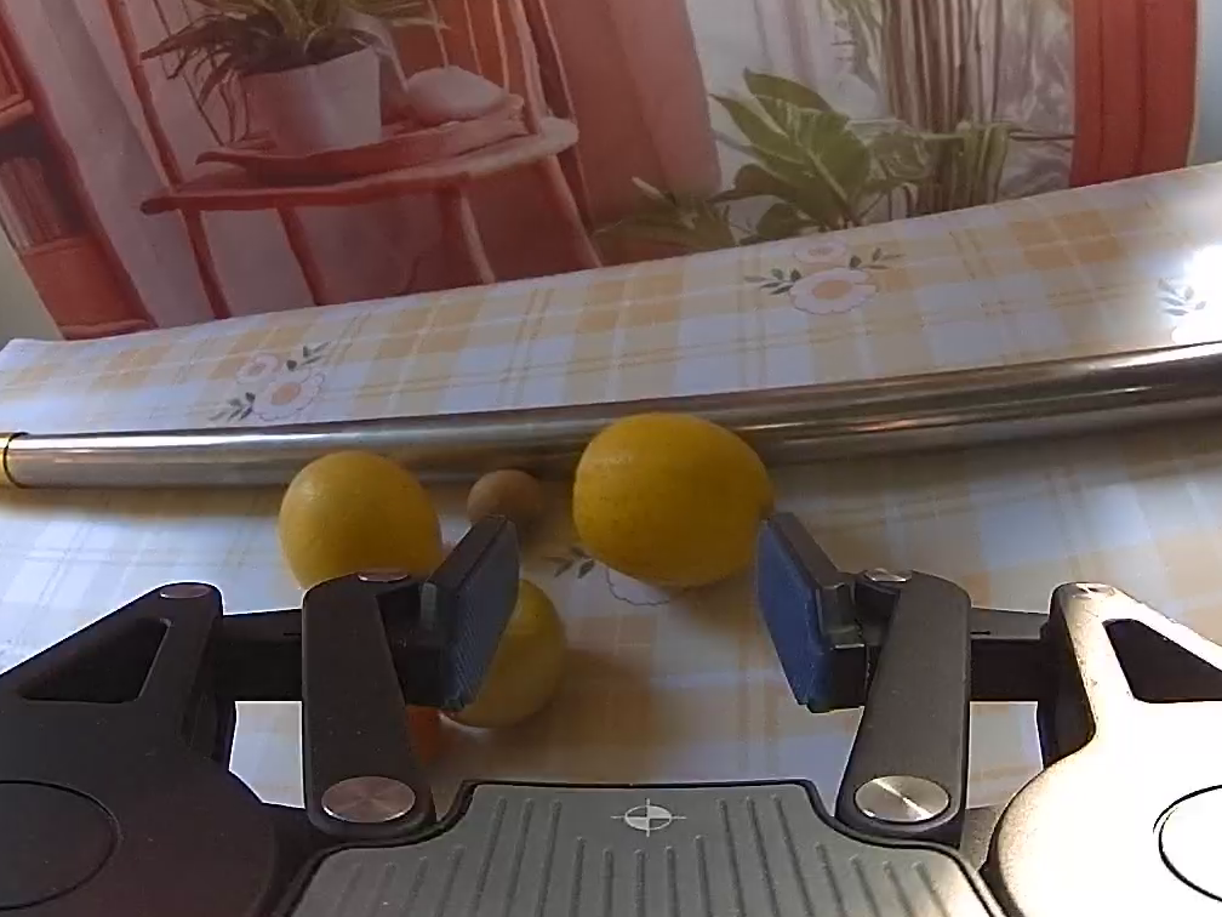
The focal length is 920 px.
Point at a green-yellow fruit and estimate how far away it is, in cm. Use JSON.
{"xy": [668, 494], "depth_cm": 26.5}
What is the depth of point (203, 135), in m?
0.789
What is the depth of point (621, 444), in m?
0.278
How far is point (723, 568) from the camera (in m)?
0.270
